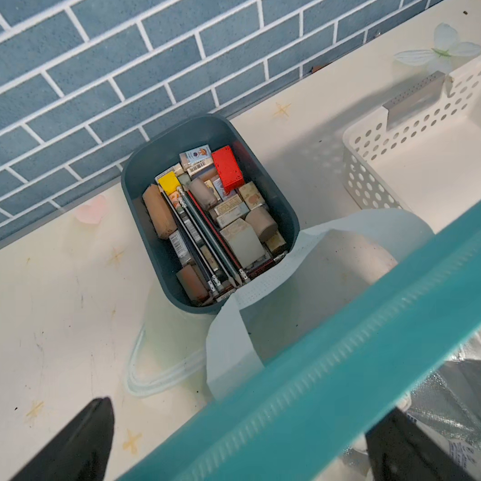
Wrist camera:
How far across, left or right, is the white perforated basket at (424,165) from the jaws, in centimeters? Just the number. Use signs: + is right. +24.5
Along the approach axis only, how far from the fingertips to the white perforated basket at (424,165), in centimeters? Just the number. 32.9
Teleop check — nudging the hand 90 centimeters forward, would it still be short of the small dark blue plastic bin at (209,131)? no
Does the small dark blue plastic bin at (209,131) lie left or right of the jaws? left
